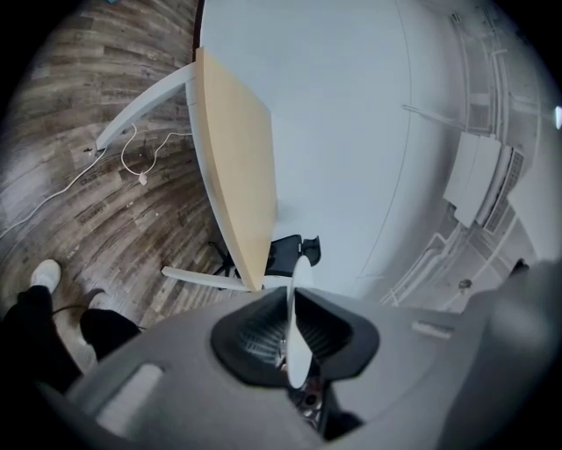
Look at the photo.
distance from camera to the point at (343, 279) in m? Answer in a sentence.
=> Relative to the camera, the point at (343, 279) sits at a depth of 2.18 m.
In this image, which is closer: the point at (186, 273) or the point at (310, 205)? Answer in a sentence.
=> Checking the point at (186, 273) against the point at (310, 205), the one with less depth is the point at (186, 273).
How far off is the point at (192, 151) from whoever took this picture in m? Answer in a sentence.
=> The distance from the camera to the point at (192, 151) is 1.03 m.
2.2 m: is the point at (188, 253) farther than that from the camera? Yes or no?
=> No
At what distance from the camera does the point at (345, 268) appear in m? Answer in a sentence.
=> The range from the camera to the point at (345, 268) is 2.00 m.
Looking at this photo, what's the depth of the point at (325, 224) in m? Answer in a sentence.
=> The point at (325, 224) lies at roughly 1.56 m from the camera.
